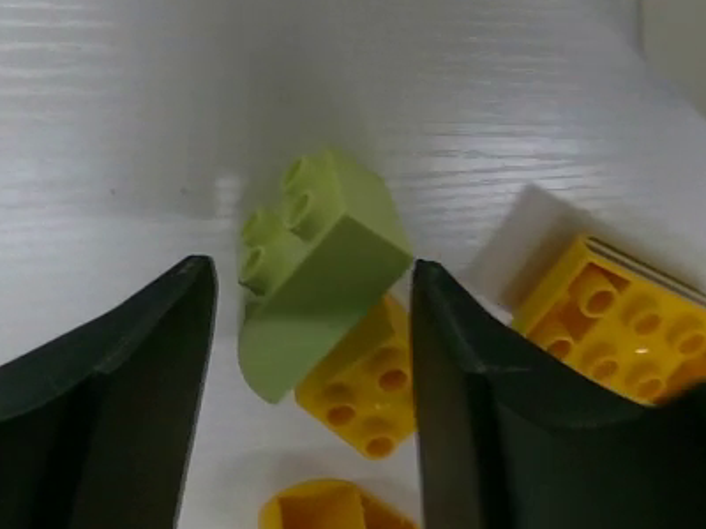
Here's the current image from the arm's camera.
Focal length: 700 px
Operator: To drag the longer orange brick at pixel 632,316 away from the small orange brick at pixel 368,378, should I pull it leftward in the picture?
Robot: no
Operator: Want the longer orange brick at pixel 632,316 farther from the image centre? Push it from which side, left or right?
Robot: left
